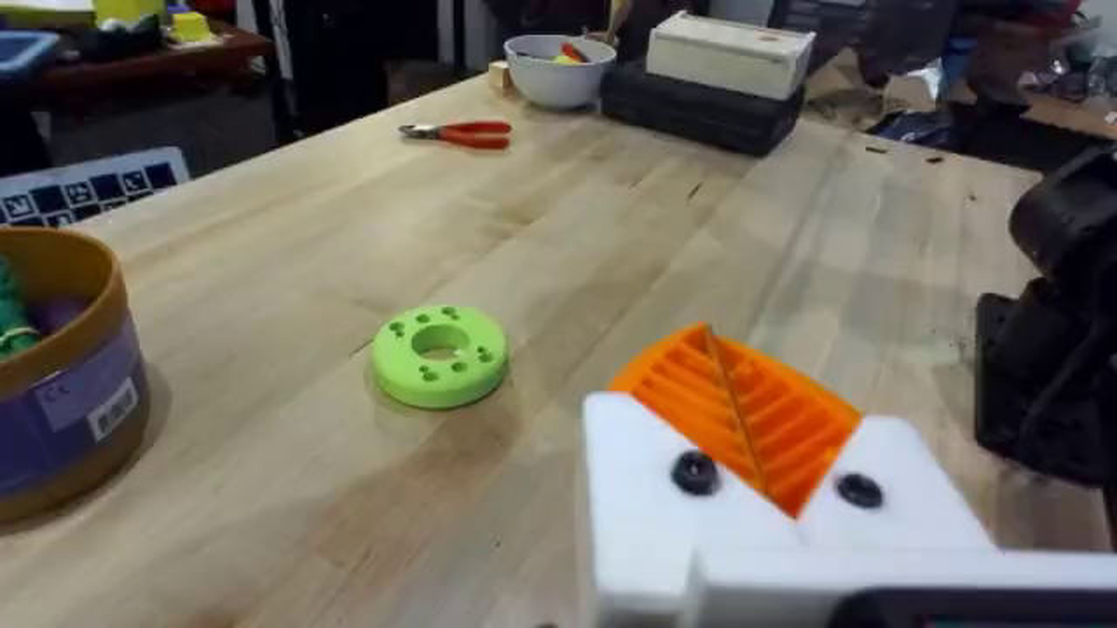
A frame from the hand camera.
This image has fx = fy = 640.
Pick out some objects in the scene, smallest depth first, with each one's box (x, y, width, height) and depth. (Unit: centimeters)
brown plastic tub: [0, 229, 150, 294]; 29.8 cm
green plastic ring: [370, 305, 138, 105]; 43.0 cm
black mechanical device: [976, 145, 141, 342]; 43.2 cm
white box: [646, 12, 169, 89]; 76.5 cm
black case: [600, 61, 205, 96]; 76.9 cm
red handled pliers: [400, 120, 111, 30]; 77.5 cm
white bowl: [504, 35, 112, 75]; 83.0 cm
small wooden block: [487, 61, 26, 31]; 92.6 cm

